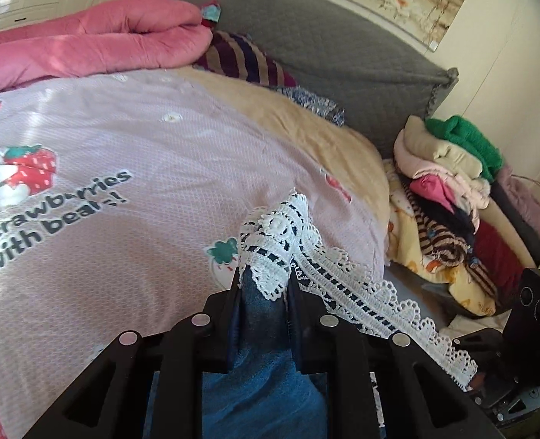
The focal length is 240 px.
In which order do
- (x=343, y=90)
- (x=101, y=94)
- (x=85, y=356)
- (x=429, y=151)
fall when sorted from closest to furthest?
(x=85, y=356) < (x=101, y=94) < (x=429, y=151) < (x=343, y=90)

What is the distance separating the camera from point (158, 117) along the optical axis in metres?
0.33

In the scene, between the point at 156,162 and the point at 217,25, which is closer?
the point at 156,162

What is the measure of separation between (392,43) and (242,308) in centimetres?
136.5

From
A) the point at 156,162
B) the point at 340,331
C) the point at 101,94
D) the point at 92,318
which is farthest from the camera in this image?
the point at 101,94

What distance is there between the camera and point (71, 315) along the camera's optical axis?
120 mm

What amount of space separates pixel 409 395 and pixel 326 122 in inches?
36.46

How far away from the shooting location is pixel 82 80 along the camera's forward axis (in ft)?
1.00

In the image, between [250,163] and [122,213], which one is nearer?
[122,213]

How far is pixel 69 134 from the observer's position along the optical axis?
0.22 m

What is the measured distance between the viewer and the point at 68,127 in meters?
0.23

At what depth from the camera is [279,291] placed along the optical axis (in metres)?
0.10

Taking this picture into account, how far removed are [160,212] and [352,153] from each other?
608 millimetres

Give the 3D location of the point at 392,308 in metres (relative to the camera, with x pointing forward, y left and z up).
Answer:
(0.112, -0.068, -0.049)

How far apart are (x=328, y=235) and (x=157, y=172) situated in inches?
9.22

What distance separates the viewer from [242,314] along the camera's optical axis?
0.09m

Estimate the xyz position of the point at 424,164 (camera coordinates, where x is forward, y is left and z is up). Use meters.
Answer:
(0.640, -0.504, 0.179)

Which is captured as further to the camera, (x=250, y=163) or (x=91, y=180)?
(x=250, y=163)

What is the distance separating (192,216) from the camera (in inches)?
9.53

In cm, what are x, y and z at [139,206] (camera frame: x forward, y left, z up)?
(21.8, 13.5, 1.3)

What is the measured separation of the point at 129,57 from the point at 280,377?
2.430 ft

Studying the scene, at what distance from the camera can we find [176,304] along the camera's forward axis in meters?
0.17

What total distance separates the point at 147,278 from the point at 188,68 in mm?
797
